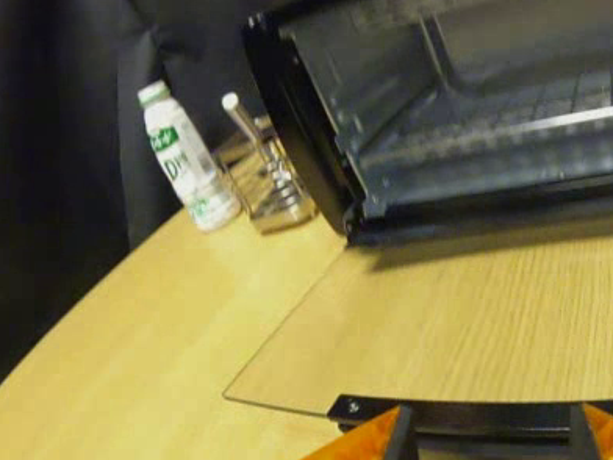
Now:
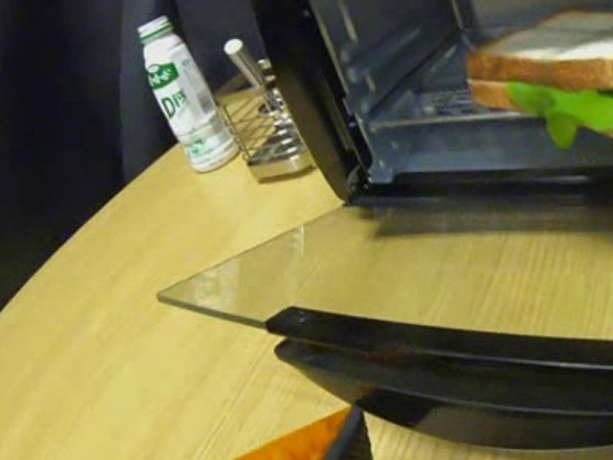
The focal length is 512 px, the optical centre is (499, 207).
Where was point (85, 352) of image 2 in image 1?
[101, 396]
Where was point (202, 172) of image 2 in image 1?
[208, 231]
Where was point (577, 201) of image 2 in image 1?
[557, 211]
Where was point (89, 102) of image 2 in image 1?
[93, 172]
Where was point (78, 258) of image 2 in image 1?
[92, 315]
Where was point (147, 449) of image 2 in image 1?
out of view
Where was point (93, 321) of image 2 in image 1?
[108, 368]
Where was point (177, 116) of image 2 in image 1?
[180, 178]
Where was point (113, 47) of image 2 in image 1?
[111, 120]
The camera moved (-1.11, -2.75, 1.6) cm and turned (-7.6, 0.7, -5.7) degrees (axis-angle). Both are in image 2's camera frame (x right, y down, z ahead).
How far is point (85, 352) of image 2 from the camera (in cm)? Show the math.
Same point in image 1: (101, 396)
Lens distortion: too large to triangulate
Depth ≈ 27.4 cm
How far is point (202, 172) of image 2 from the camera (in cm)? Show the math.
Same point in image 1: (208, 231)
Lens distortion: too large to triangulate
Depth ≈ 47.9 cm
